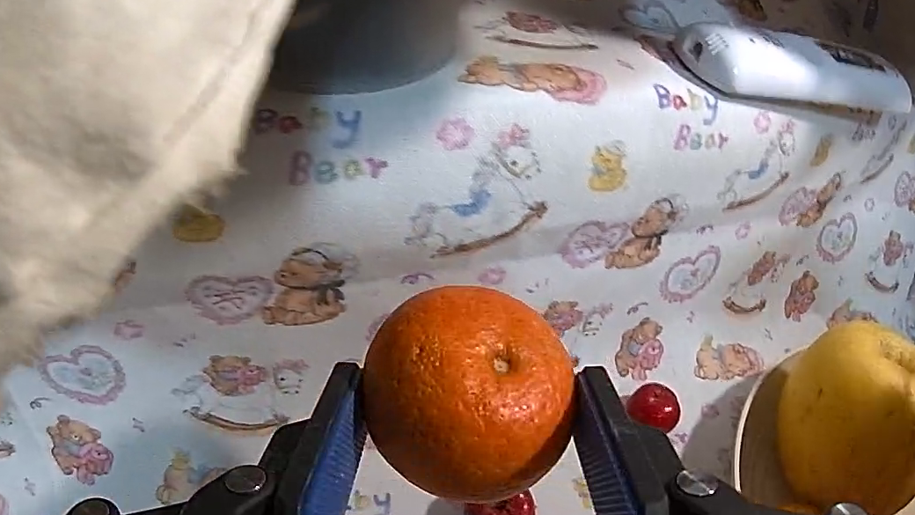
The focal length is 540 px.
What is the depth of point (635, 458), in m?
0.083
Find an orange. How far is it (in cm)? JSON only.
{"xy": [468, 392], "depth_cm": 10.0}
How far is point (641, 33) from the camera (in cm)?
22.3
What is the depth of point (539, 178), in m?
0.170
